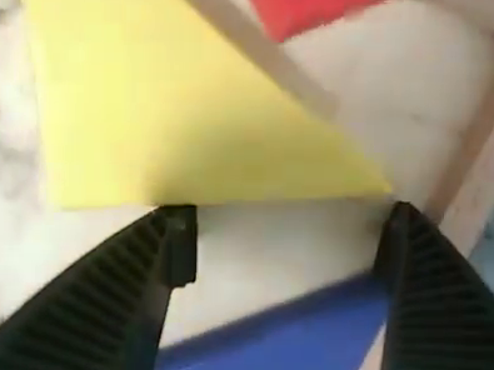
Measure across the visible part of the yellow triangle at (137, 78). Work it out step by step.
Physical size ≈ 4.8 cm
Edges: (46, 179), (197, 14)
Apparent size = sqrt((197 - 46)^2 + (179 - 14)^2) = 224 px
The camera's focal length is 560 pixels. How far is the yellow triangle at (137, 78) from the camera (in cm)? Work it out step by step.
Distance from the camera = focal length * physical size / apparent size = 560 * 4.8 / 224 = 12.0 cm
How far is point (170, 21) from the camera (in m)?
0.112
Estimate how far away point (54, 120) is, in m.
0.117
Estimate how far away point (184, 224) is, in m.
0.114
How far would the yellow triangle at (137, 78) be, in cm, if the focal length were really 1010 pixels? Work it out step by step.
Distance from the camera = focal length * physical size / apparent size = 1010 * 4.8 / 224 = 21.6 cm
